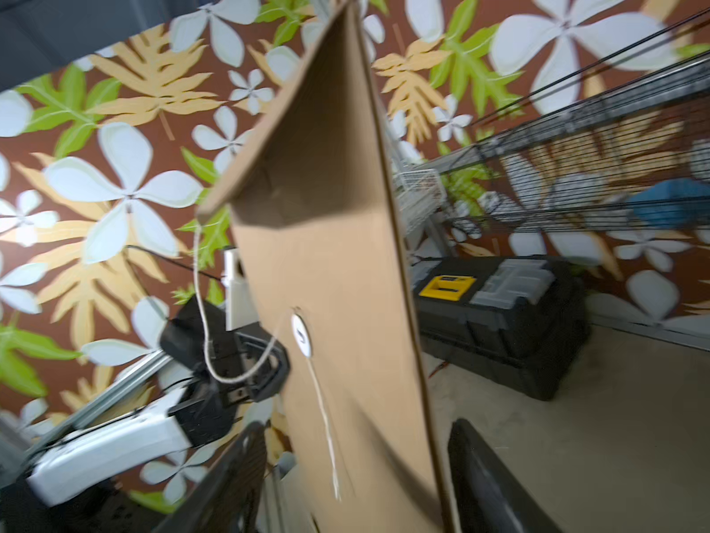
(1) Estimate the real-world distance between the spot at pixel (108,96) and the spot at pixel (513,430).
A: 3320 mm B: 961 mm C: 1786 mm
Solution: B: 961 mm
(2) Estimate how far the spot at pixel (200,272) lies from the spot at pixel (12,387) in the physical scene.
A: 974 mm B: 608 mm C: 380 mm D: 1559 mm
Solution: C: 380 mm
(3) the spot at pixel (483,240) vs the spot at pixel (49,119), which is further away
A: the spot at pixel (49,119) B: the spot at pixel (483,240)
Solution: B: the spot at pixel (483,240)
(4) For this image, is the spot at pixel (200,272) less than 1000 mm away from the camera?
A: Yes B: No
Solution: A: Yes
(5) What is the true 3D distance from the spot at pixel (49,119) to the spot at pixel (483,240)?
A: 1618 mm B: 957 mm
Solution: B: 957 mm
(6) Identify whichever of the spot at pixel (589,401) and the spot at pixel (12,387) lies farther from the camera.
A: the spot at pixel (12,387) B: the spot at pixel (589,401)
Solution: A: the spot at pixel (12,387)
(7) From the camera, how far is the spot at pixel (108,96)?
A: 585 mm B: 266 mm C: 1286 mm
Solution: A: 585 mm
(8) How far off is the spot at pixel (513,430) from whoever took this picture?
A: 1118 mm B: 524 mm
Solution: B: 524 mm
